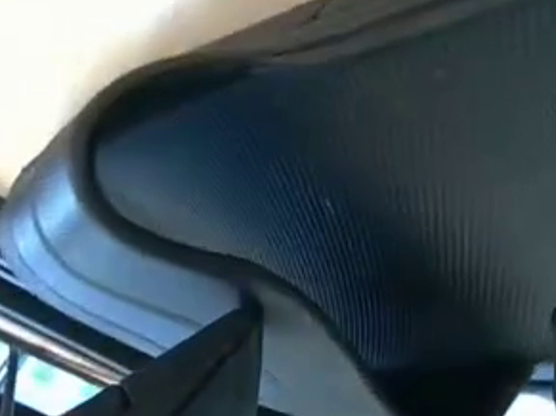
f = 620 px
* **viewer distance to the spot at pixel 140,401 (centimeters):** 7.0
* **distance to the spot at pixel 2,138 minus distance to the dark ribbed slide seen at 547,186 (centimeters):** 10.7
* **spatial distance the spot at pixel 509,128 to the dark ribbed slide seen at 547,186 (centimeters):** 1.4
* **the spot at pixel 509,128 z distance from camera (centimeters):** 10.1
* **the spot at pixel 207,367 depth estimate (centimeters):** 8.0
